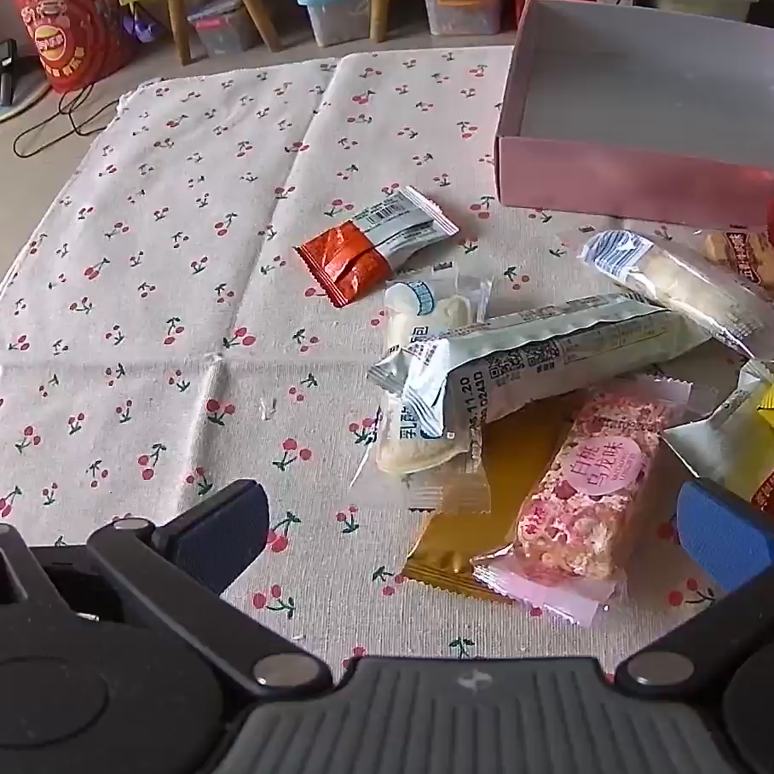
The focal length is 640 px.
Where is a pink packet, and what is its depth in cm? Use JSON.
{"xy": [564, 559], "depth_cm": 19.2}
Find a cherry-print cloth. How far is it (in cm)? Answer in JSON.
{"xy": [158, 347], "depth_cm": 29.6}
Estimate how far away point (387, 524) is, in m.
0.235
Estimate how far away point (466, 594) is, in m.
0.214
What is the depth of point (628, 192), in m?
0.320
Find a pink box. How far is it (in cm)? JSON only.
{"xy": [631, 112], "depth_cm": 39.9}
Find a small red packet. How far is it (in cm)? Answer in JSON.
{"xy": [356, 255], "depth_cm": 31.1}
